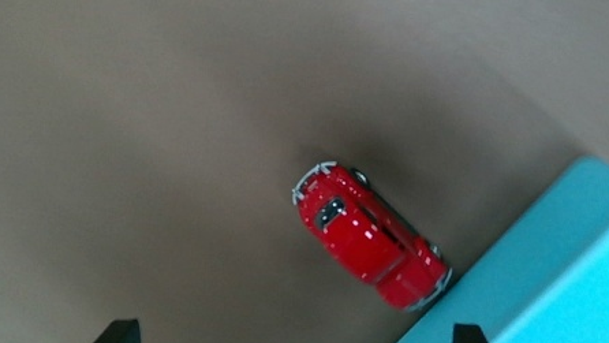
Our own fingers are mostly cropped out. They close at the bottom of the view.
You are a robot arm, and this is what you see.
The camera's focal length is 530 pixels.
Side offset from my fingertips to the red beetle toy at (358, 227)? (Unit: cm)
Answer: Right: 2.5 centimeters
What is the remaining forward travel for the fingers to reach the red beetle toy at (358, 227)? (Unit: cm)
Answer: Around 14.6 centimeters
